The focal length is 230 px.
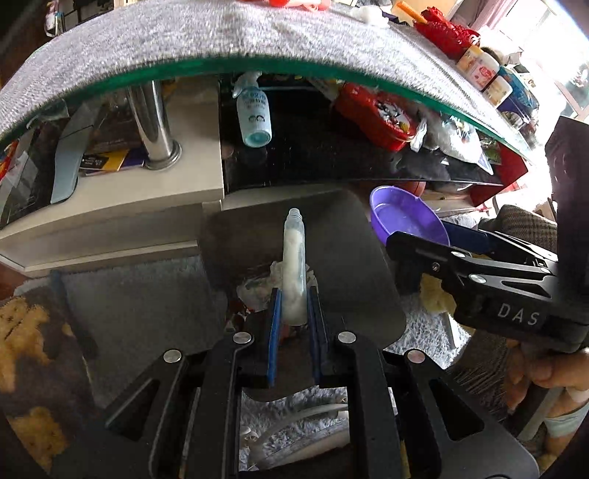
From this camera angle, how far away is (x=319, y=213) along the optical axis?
249 mm

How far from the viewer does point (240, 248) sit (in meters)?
0.213

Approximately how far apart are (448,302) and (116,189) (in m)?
0.558

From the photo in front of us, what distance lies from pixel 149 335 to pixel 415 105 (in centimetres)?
69.3

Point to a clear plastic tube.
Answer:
(293, 265)

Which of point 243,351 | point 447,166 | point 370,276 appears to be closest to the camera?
point 243,351

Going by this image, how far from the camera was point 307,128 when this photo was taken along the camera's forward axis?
0.322m

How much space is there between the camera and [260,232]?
223mm

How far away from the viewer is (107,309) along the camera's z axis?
1.048 ft

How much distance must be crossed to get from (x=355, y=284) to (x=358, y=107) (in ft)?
0.949

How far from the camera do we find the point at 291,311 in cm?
11.5

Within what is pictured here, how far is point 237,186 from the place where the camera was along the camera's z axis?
25.7cm

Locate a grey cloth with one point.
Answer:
[184,48]

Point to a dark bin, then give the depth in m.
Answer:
(350, 240), 0.246 m

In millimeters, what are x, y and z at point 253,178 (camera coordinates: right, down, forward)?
(-52, -72, 266)

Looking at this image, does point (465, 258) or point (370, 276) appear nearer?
point (465, 258)

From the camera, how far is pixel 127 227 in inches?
9.81

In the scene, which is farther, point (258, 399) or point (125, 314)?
point (125, 314)

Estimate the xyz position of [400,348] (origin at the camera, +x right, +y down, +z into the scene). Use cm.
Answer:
(25.0, 26.5, 45.3)

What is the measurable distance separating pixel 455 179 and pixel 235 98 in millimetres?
485

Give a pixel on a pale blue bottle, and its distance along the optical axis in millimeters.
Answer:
(254, 118), 253 millimeters

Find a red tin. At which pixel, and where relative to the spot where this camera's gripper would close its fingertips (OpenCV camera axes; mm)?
[376, 114], offset (131, -234, 183)
